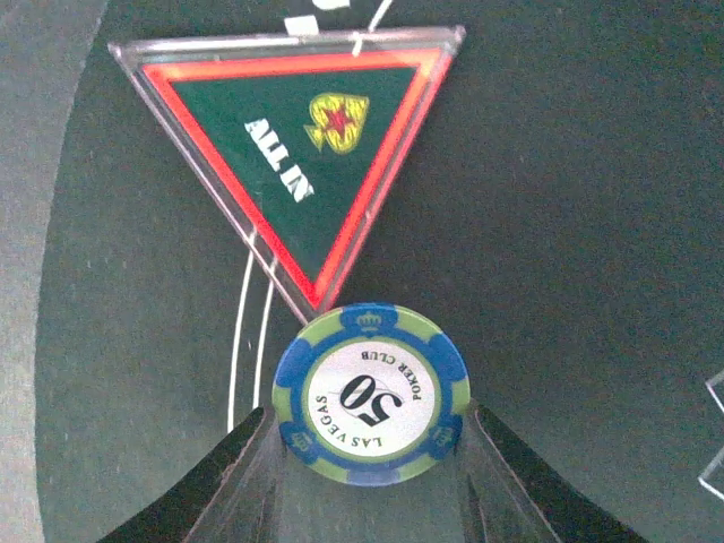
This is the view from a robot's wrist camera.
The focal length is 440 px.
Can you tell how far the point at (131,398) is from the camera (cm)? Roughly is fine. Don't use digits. Ten centimetres
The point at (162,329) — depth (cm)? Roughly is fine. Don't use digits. Ten centimetres
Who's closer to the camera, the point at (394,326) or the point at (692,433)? The point at (394,326)
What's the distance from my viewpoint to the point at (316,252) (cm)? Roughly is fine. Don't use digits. Ten centimetres
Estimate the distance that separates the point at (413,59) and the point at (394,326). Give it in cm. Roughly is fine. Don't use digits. Six centimetres
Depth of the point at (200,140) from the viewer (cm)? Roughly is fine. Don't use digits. Nine centimetres
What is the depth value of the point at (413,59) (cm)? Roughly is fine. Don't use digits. Nine centimetres
